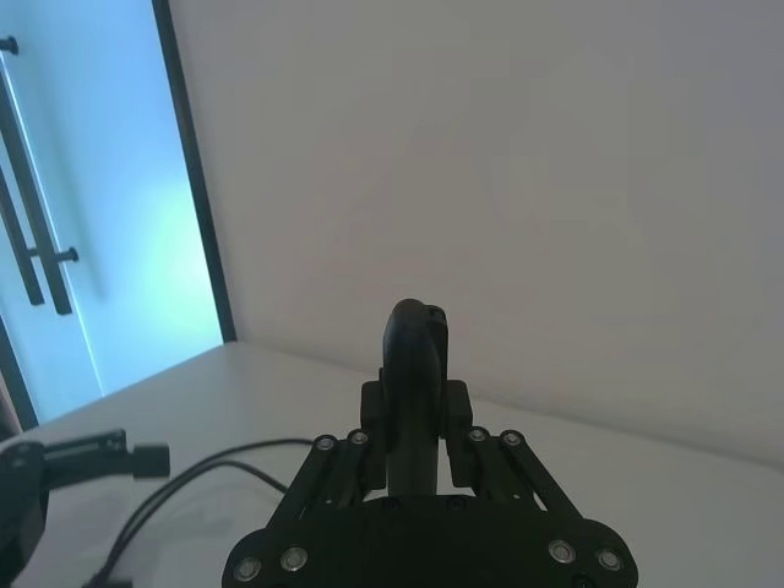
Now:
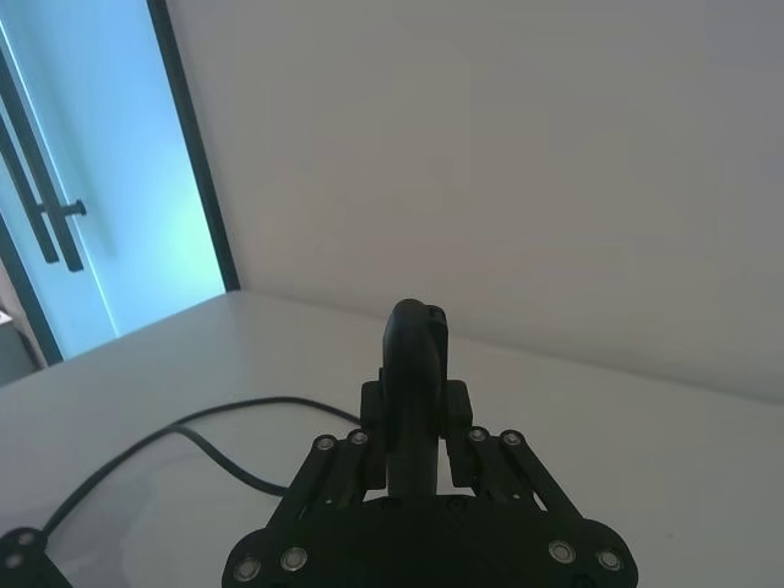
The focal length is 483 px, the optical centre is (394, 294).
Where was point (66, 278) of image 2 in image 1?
[52, 323]
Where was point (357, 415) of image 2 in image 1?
hidden
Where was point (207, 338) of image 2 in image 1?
[214, 383]
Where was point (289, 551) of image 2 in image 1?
on the gripper
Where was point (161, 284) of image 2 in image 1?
[151, 329]
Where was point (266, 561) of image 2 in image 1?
on the gripper
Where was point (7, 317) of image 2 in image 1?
out of view
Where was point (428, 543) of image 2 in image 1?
on the gripper
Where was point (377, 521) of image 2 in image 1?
on the gripper
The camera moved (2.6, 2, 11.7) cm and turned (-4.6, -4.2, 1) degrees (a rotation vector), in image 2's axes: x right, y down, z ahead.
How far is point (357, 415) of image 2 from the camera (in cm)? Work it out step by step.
Match in image 1: hidden, so can't triangulate
Depth by eye ≈ 41.6 cm
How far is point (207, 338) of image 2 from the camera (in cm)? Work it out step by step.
Match in image 1: (214, 383)
Lens distortion: small
Corrected for the turn = (214, 383) rotated by (4.6, 4.2, -1) degrees = (256, 344)
Disparity in x = 256 − 207 = 49 px
Pixels from centre = 256 − 394 = -138 px
Depth = (focal length × move right − pixels from centre × move ahead) / disparity = (483 × 2.6 − (-138) × 11.7) / 49 = (1255.8 − (-1614.6)) / 49 = 2870.4 / 49 = 58.6 cm
